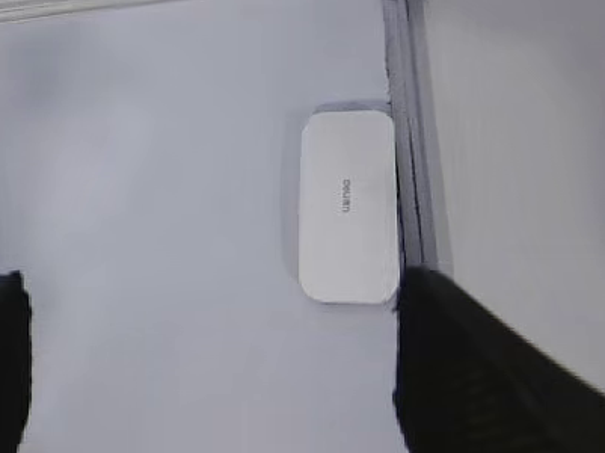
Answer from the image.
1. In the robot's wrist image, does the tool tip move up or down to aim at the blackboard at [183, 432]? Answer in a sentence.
To face the blackboard at [183, 432] head-on, the arm should shift in its camera frame down.
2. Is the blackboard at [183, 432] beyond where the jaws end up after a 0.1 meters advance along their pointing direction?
Yes
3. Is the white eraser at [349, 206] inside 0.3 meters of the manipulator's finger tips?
No
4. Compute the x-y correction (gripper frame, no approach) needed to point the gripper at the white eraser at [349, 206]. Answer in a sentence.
In the gripper frame, pointing the fingers straight at the white eraser at [349, 206] calls for a shift of 0.095 meters right and 0.147 meters down.
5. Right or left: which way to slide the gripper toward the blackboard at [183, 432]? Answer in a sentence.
From the hand's current position, the blackboard at [183, 432] is to the left.
